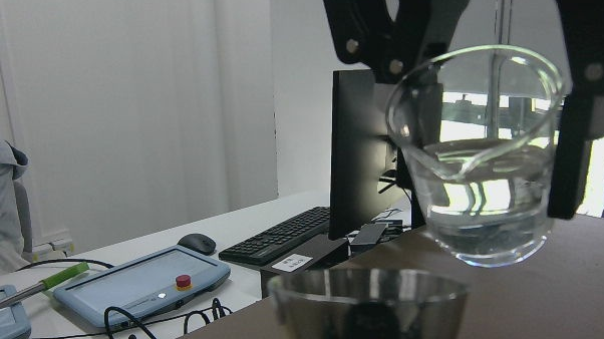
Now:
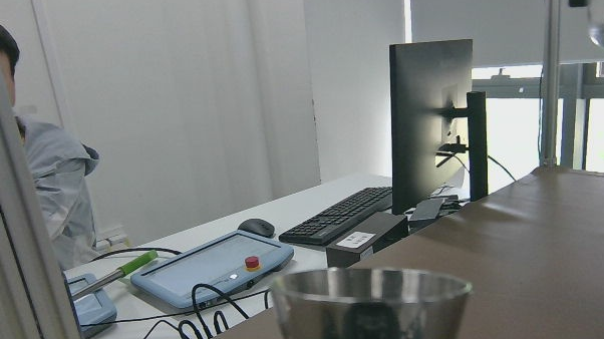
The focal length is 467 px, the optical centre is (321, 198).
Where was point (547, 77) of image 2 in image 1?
[491, 108]
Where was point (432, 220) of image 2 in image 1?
[372, 245]
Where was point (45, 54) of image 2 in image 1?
out of view
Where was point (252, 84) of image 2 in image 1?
[214, 93]
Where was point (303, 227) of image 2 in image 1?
[245, 245]
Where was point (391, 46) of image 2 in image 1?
[335, 72]
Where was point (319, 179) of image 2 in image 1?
[276, 193]
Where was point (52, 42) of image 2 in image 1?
[5, 36]
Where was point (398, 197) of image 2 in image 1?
[338, 221]
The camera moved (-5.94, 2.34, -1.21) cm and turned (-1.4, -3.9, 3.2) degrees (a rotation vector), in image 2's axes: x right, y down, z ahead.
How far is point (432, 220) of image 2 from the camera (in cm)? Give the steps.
Same point in image 1: (372, 245)
Lens distortion: small
Corrected for the turn = (372, 245) rotated by (1.4, 3.9, -3.2) degrees = (407, 230)
Disparity in x = 407 − 432 = -25 px
Pixels from centre = 407 − 321 = 86 px
Depth = (focal length × move right − pixels from centre × move ahead) ÷ disparity = (467 × (-5.94) − 86 × (-1.21)) ÷ (-25) = (-2773.98 − (-104.06)) ÷ (-25) = -2669.92 ÷ (-25) = 106.8 cm
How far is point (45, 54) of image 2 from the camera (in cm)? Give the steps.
Same point in image 1: out of view, so can't triangulate
Depth ≈ 210.3 cm
